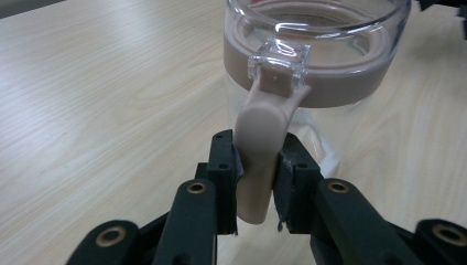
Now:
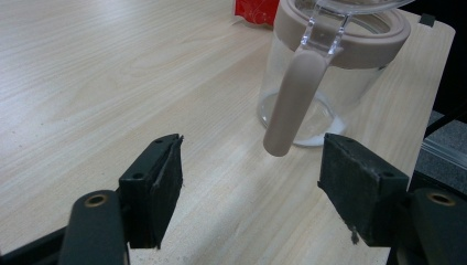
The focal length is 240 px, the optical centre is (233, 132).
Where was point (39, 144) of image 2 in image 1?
[37, 196]
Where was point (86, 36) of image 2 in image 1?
[93, 70]
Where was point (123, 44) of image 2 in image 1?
[129, 74]
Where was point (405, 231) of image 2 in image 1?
on the gripper
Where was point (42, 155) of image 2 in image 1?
[39, 209]
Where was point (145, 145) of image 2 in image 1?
[150, 191]
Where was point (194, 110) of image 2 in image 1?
[203, 145]
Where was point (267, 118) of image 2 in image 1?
hidden
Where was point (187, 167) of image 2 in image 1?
hidden
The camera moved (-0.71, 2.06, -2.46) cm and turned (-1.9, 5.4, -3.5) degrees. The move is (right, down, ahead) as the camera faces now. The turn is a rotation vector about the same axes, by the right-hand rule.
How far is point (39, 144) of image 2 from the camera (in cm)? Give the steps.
Match in image 1: (37, 196)
Lens distortion: small
Without the rotation = (37, 196) rotated by (1.9, -5.4, 3.5) degrees = (-6, 179)
Shift in x = -6 - 39 = -45 px
Pixels from centre = -6 - 233 = -239 px
Depth = (focal length * move right - pixels from centre * move ahead) / shift = (240 * (-0.71) - (-239) * (-2.46)) / (-45) = (-170.4 - 587.94) / (-45) = -758.34 / (-45) = 16.9 cm
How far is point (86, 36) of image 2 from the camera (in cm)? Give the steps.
Match in image 1: (93, 70)
Lens distortion: small
Without the rotation = (93, 70) rotated by (1.9, -5.4, 3.5) degrees = (64, 47)
Shift in x = 64 - 86 = -22 px
Pixels from centre = 64 - 233 = -169 px
Depth = (focal length * move right - pixels from centre * move ahead) / shift = (240 * (-0.71) - (-169) * (-2.46)) / (-22) = (-170.4 - 415.74) / (-22) = -586.14 / (-22) = 26.6 cm
